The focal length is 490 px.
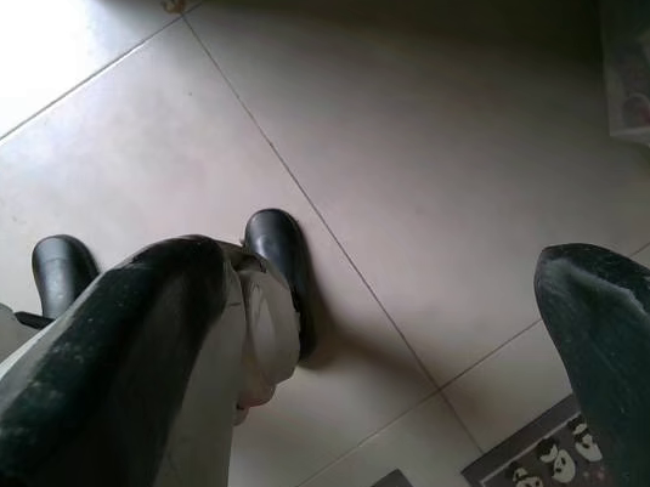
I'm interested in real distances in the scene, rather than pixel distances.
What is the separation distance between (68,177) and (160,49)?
0.654 ft

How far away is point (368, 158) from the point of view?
0.622 m

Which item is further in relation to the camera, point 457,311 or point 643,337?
point 457,311

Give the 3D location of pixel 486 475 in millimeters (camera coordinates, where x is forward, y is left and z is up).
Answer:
(671, -220, -315)

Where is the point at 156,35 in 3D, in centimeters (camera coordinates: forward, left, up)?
(60.7, 21.0, 25.8)

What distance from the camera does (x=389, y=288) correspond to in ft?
2.098

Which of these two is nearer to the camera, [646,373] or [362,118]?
[646,373]

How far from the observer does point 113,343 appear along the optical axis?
63 mm

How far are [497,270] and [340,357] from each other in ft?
0.772

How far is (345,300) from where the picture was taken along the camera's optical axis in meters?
0.645

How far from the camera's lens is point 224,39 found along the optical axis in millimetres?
607

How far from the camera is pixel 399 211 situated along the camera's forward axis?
0.629 meters

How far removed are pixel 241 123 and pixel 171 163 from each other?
0.333 ft

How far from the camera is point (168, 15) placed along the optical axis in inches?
23.74

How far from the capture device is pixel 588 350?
0.082 metres

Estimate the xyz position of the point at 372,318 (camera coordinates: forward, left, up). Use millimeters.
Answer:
(647, -62, -98)

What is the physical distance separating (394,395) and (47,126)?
561mm

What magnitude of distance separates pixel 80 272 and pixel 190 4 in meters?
0.361

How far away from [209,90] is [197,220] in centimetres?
16.5

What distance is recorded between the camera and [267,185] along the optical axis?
62.7 centimetres

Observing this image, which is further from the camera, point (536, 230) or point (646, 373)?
point (536, 230)
